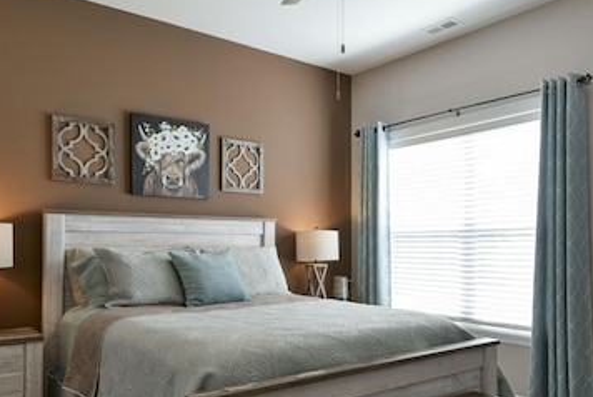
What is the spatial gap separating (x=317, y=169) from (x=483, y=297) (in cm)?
198

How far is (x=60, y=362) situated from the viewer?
3286 mm

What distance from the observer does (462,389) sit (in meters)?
2.42

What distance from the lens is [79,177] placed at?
3794 millimetres

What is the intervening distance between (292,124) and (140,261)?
6.69 feet

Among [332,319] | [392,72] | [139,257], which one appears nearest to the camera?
[332,319]

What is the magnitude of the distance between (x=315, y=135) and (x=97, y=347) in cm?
296

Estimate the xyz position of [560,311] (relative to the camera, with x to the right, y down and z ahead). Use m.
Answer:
(1.70, 0.72, 3.16)

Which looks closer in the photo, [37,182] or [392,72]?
[37,182]

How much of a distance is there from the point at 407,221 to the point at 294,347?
110 inches

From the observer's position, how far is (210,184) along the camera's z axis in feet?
14.3

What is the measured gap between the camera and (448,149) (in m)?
4.27

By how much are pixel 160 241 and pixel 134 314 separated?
1.09m

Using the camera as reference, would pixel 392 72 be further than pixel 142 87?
Yes

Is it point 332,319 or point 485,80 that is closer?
point 332,319

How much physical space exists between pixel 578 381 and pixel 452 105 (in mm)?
2288

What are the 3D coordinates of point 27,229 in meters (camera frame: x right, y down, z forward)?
(-1.70, 0.21, 3.59)

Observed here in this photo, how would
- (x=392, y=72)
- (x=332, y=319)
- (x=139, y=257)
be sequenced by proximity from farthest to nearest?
(x=392, y=72), (x=139, y=257), (x=332, y=319)

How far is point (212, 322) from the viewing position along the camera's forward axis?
254cm

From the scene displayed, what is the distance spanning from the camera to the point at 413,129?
180 inches

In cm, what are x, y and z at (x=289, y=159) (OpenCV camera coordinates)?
(-5, -34, 486)

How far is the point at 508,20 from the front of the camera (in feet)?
12.6

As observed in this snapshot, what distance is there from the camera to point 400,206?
15.5ft
